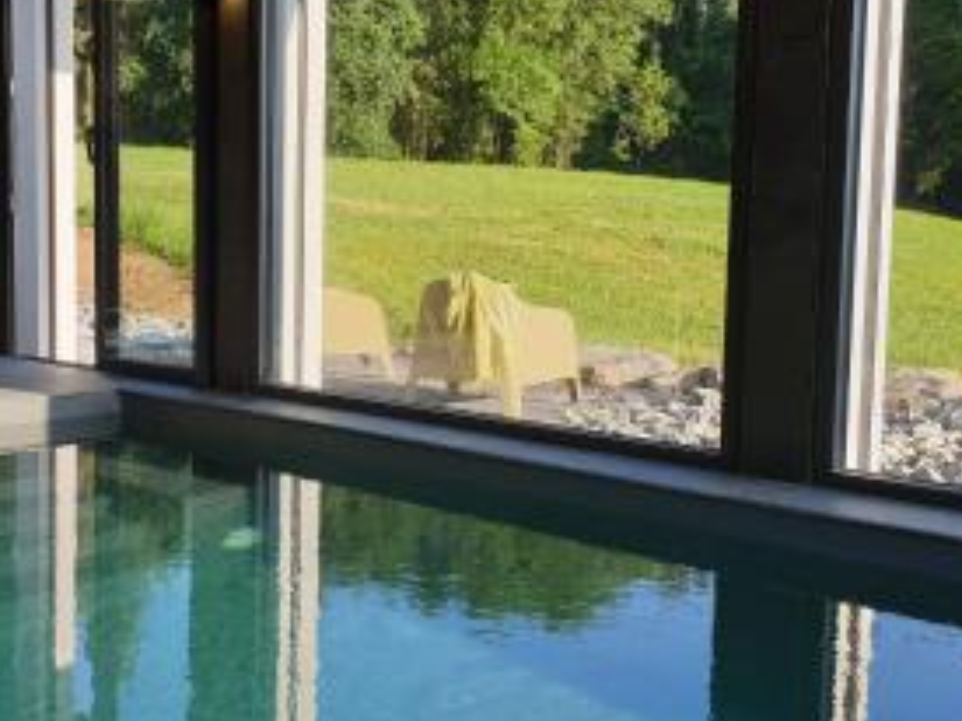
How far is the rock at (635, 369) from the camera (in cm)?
535.9
